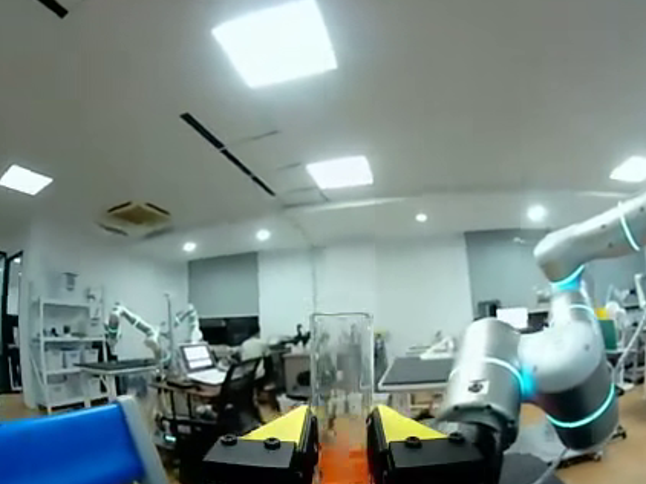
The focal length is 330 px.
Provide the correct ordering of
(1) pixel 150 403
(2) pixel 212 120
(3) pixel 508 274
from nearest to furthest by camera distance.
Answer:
1. (2) pixel 212 120
2. (1) pixel 150 403
3. (3) pixel 508 274

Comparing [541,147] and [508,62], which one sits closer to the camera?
[508,62]

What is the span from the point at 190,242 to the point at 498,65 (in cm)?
479.9

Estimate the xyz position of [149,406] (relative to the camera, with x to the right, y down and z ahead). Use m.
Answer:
(-2.374, 2.095, 3.486)

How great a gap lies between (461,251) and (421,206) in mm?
1518

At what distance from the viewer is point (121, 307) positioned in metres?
2.304

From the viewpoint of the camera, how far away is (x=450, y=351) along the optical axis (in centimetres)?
259.3

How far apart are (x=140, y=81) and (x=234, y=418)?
2156mm

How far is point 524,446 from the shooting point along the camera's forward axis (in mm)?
1635

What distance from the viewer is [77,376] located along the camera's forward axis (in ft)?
10.448

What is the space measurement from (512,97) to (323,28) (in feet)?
4.963

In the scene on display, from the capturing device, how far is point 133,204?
3477 mm

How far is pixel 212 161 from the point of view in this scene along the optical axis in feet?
9.518

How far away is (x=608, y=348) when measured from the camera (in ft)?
5.392

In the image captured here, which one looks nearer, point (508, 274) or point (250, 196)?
point (250, 196)

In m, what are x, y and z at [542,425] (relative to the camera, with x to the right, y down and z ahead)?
(1.822, 1.453, 1.913)

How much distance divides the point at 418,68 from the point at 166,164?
2.324 meters

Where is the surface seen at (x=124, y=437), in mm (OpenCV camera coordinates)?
(-178, 161, 206)

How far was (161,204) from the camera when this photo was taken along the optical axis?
3.657m

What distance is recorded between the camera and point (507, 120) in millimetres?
2311

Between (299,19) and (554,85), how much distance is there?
1.828 meters

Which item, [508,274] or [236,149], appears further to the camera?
[508,274]

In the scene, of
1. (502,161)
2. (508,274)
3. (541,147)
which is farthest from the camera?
(508,274)
